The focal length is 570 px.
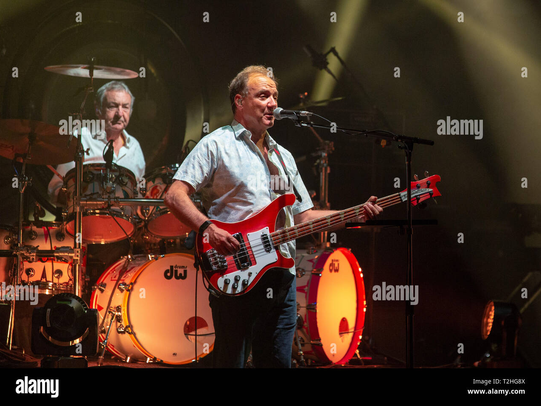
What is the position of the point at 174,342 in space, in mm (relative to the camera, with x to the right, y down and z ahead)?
(-781, 1130, 4629)

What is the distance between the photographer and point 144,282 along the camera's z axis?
15.0ft

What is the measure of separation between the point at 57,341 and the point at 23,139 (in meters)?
1.63

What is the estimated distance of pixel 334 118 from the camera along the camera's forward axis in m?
5.59

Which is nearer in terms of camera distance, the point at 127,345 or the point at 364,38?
the point at 127,345

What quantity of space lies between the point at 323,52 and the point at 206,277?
3326 millimetres

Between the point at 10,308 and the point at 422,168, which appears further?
the point at 422,168

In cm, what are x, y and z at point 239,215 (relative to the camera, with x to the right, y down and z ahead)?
(-17, 7, 311)

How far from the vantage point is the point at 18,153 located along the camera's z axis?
4.55 m

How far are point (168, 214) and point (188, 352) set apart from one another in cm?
112

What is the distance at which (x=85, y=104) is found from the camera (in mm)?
5433

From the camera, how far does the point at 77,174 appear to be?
14.6 ft

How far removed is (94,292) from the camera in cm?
469

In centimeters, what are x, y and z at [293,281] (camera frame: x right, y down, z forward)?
(13, 43, 312)

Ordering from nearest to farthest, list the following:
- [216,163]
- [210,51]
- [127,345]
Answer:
[216,163]
[127,345]
[210,51]

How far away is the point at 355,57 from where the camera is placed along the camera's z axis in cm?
574

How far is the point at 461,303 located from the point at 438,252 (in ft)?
1.78

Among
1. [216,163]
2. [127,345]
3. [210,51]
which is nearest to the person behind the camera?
[216,163]

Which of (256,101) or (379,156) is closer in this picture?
(256,101)

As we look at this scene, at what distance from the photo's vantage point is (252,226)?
122 inches

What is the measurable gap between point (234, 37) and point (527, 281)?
377 cm

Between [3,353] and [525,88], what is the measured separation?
17.5ft

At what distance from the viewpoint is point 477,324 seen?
18.5 ft
